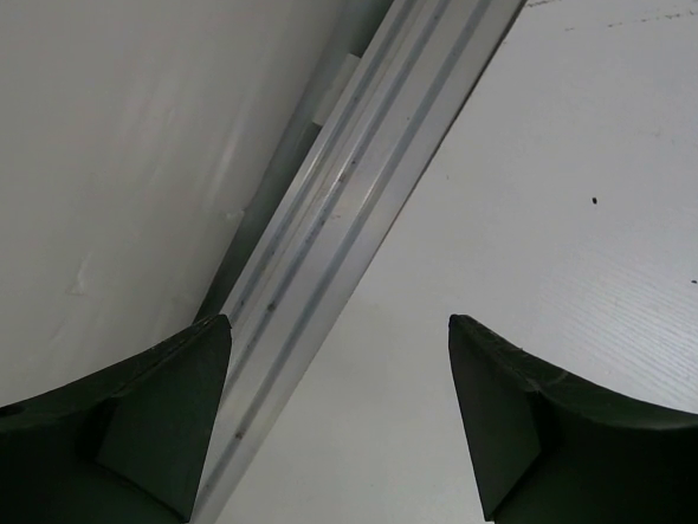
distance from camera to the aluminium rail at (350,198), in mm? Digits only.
382
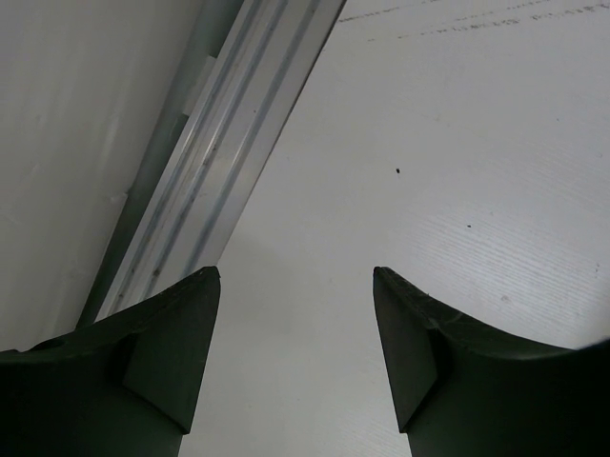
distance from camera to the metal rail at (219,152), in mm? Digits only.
378
